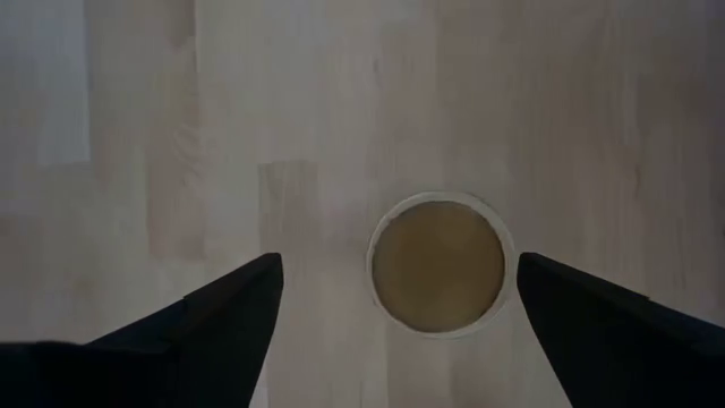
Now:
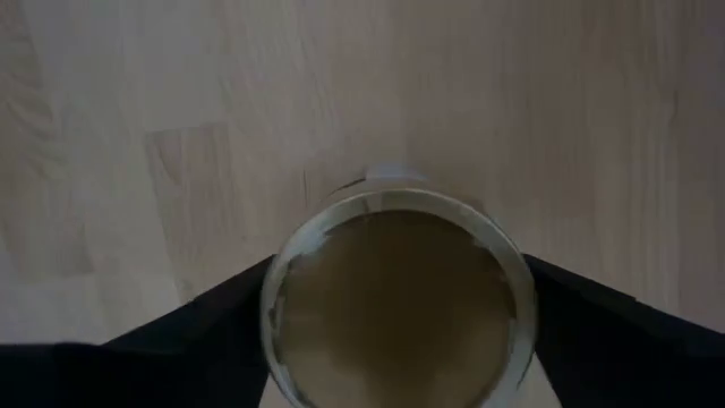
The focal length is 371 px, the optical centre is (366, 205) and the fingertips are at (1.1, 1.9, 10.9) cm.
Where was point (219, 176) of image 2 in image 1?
[306, 198]
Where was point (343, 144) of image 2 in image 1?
[397, 185]
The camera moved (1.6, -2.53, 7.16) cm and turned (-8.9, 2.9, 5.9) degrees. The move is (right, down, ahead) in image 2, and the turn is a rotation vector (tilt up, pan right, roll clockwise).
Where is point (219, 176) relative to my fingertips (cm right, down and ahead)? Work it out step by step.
Match in image 1: (306, 198)
Lens distortion: small
Corrected for the turn = (306, 198) rotated by (8.9, -2.9, -5.9) degrees = (282, 147)
Parallax in x = 282 − 219 = 63 px
Pixels from centre = 282 − 366 = -84 px
Depth = (focal length × move right − pixels from centre × move ahead) ÷ parallax = (371 × 1.6 − (-84) × 7.16) ÷ 63 = (593.6 − (-601.44)) ÷ 63 = 1195.04 ÷ 63 = 19.0 cm
Right of the camera = (x − centre x) × depth ÷ focal length = (219 − 366) × 19.0 ÷ 371 = -7.5 cm
Down from the camera = (y − centre y) × depth ÷ focal length = (176 − 205) × 19.0 ÷ 371 = -1.5 cm
Offset = (right, down, depth) − fingertips = (-7.5, -1.5, 19.0) − (1.1, 1.9, 10.9) = (-8.6, -3.4, 8.1) cm
If I closed now, would that point be between the fingertips? no
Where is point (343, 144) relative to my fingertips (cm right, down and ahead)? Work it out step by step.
Match in image 1: (397, 185)
Lens distortion: small
Corrected for the turn = (397, 185) rotated by (8.9, -2.9, -5.9) degrees = (373, 124)
Parallax in x = 373 − 343 = 30 px
Pixels from centre = 373 − 366 = 7 px
Depth = (focal length × move right − pixels from centre × move ahead) ÷ parallax = (371 × 1.6 − 7 × 7.16) ÷ 30 = (593.6 − 50.12) ÷ 30 = 543.48 ÷ 30 = 18.1 cm
Right of the camera = (x − centre x) × depth ÷ focal length = (343 − 366) × 18.1 ÷ 371 = -1.1 cm
Down from the camera = (y − centre y) × depth ÷ focal length = (144 − 205) × 18.1 ÷ 371 = -3.0 cm
Offset = (right, down, depth) − fingertips = (-1.1, -3.0, 18.1) − (1.1, 1.9, 10.9) = (-2.2, -4.9, 7.2) cm
If I closed now, would that point be between the fingertips? no
